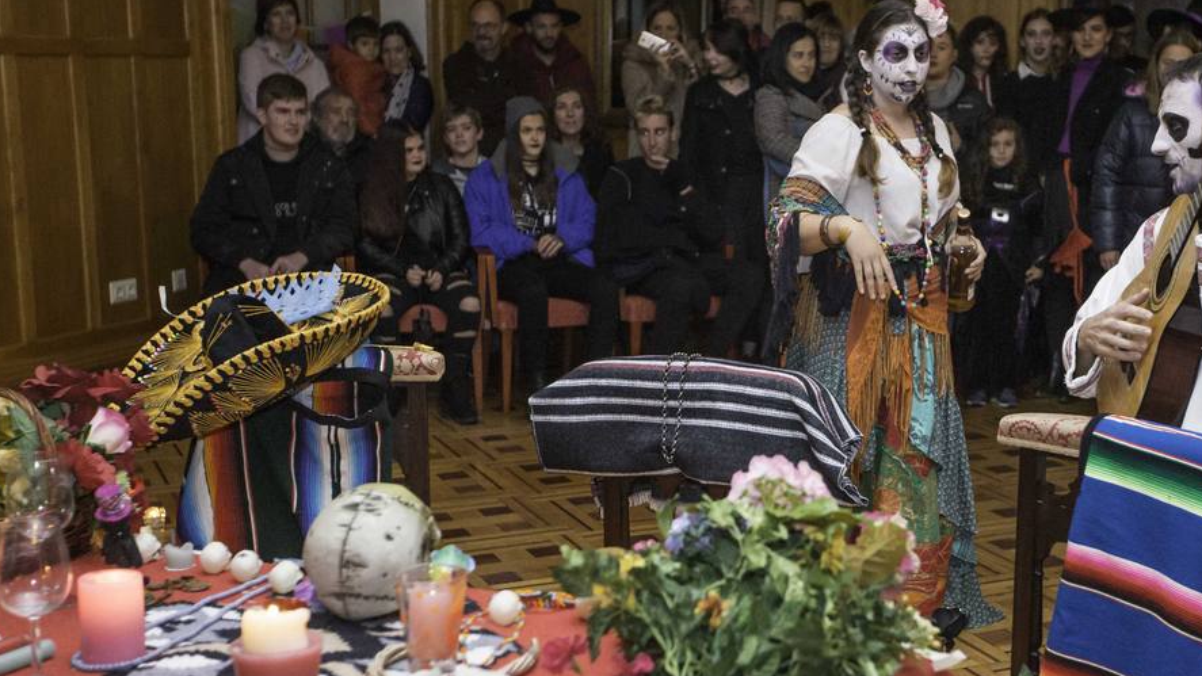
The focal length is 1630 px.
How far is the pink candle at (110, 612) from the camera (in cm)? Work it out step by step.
Opposite edges: (109, 568), (109, 668)
Physical size ~ 12.0 cm
Apparent size = 668 - 568 = 100 px
Depth = focal length * physical size / apparent size = 1630 * 12.0 / 100 = 195.6 cm
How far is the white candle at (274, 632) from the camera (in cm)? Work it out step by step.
Opposite edges: (240, 629), (308, 629)
Physical size ~ 7.6 cm
Apparent size = 308 - 240 = 68 px
Depth = focal length * physical size / apparent size = 1630 * 7.6 / 68 = 182.2 cm
